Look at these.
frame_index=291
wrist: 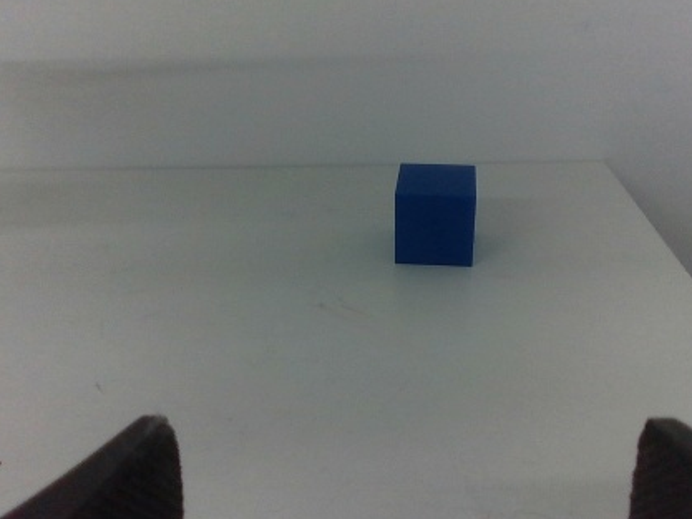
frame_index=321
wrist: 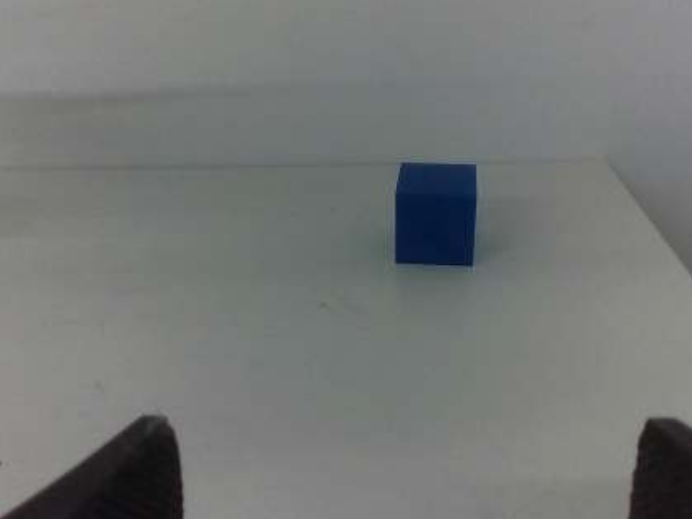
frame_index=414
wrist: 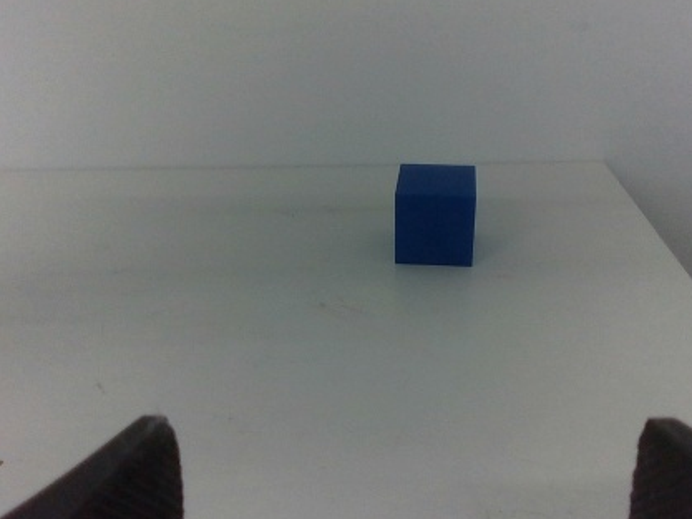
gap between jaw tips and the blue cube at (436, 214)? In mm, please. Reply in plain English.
Straight-line range from the fingertips to the blue cube at (436, 214): 358 mm.

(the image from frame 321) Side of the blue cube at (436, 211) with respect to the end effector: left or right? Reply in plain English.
In the photo, the blue cube at (436, 211) is found to the right of the gripper.

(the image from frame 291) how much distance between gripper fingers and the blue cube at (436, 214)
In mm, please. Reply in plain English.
Measured from the fingertips, the blue cube at (436, 214) is 357 mm away.

